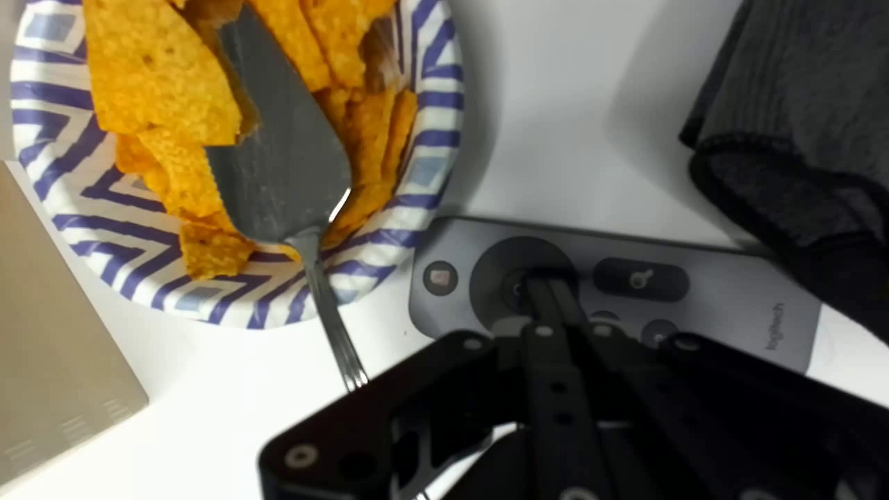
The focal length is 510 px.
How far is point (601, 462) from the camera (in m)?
0.077
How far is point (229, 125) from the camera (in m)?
0.167
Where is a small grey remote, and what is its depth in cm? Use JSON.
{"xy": [728, 298], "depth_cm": 17.5}
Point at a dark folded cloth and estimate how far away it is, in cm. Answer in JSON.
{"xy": [799, 91], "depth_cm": 12.8}
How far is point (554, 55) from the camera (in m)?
0.179
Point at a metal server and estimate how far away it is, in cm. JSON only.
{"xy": [285, 159], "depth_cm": 16.9}
